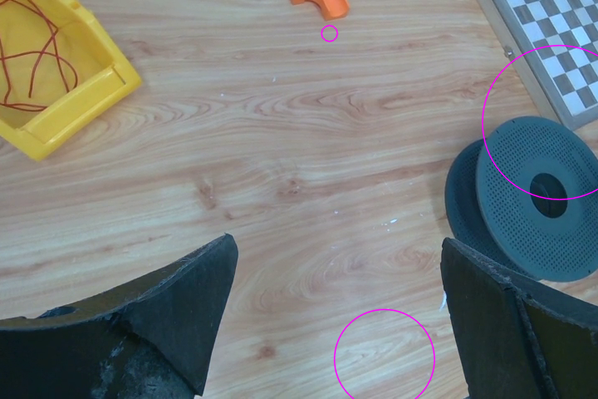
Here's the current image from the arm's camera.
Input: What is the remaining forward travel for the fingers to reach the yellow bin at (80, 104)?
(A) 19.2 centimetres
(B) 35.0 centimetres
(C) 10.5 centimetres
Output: A
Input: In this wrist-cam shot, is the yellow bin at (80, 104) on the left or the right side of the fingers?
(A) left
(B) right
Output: A
